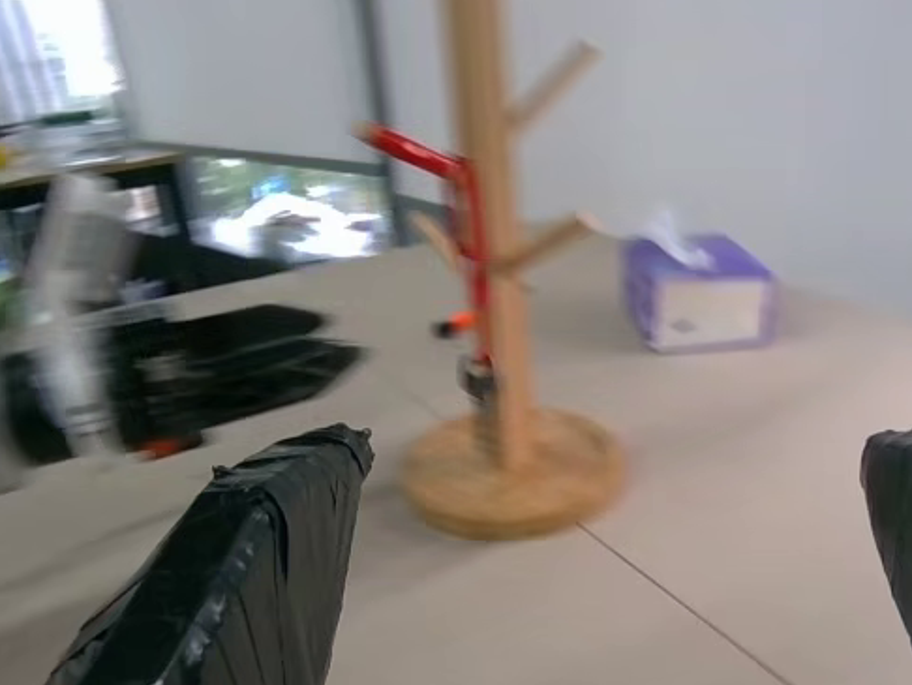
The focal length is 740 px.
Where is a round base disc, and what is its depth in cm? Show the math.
Position in the image: (460, 494)
Endpoints: (404, 484), (623, 467)
Span in the image = √((623 − 404)² + (484 − 467)²) = 220 px
Actual span ≈ 12.4 cm
Distance from the camera = focal length × actual span ÷ span in the image = 740 × 12.4 ÷ 220 = 41.7 cm
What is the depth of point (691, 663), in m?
0.307
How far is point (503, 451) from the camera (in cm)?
41.5
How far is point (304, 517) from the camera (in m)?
0.079
